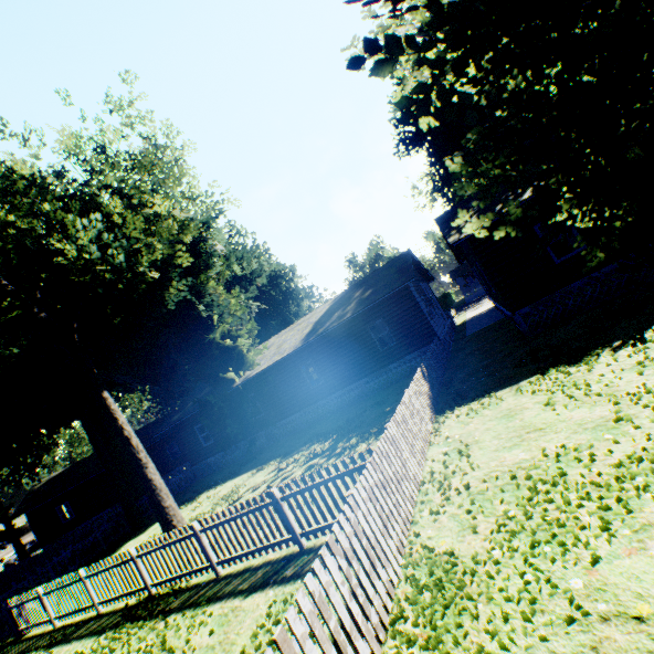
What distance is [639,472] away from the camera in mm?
4253

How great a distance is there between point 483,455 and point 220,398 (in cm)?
1855

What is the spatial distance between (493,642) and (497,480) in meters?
2.78

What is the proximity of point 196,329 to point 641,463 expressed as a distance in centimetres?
2264

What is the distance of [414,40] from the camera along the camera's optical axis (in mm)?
1875

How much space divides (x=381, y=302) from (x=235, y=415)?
12701 millimetres

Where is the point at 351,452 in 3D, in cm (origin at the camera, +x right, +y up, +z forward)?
(81, -417, 1161)

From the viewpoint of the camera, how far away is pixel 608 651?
2726mm

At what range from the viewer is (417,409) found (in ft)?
30.1

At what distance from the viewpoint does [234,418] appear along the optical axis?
24.0 meters

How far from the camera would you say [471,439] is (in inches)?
304

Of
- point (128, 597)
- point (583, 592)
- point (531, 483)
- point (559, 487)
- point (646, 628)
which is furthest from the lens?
point (128, 597)

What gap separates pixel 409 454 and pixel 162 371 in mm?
19193

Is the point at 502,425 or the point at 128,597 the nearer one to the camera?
the point at 502,425

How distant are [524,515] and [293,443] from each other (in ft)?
51.3

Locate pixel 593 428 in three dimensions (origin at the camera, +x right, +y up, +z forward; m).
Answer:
(4.27, -1.63, 5.69)

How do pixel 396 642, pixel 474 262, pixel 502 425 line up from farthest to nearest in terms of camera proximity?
pixel 474 262 → pixel 502 425 → pixel 396 642

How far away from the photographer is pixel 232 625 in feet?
18.8

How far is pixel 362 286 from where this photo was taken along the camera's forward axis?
898 inches

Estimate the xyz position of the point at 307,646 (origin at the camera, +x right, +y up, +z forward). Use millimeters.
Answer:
(-170, -2763, 2979)

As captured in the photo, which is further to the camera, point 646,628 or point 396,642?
point 396,642

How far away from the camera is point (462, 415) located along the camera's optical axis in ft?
30.7
